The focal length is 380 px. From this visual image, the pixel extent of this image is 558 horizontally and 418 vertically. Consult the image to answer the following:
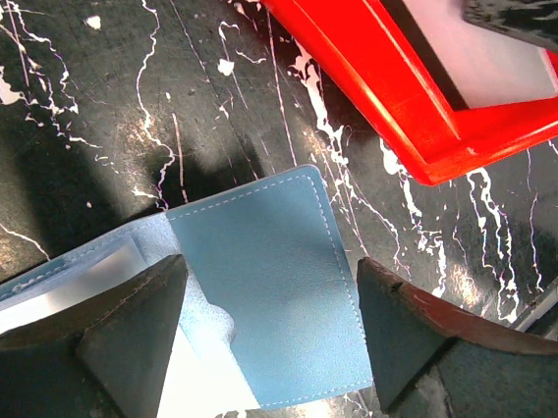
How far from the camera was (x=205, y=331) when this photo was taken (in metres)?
0.161

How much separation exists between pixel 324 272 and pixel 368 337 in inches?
1.17

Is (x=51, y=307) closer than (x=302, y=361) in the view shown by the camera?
Yes

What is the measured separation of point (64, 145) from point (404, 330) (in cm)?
12.5

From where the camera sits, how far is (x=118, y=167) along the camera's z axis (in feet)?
0.468

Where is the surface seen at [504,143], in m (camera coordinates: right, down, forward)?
(0.090, -0.026, 0.153)

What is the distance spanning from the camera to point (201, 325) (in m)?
0.160

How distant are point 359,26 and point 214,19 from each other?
0.055 m

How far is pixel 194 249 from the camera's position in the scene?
146 mm

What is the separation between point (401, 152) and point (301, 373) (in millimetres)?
104

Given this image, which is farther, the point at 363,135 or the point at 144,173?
the point at 363,135

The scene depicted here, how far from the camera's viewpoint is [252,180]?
0.556 ft

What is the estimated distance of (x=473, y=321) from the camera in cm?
8.6

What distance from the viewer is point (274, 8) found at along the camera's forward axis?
0.142 meters

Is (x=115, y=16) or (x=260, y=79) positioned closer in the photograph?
(x=115, y=16)

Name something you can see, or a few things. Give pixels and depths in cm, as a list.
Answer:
- card holder (252, 233): 14.3 cm

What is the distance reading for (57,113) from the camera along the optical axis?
0.130m

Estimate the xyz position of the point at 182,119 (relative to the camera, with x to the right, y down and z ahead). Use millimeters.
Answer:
(-38, -35, 150)
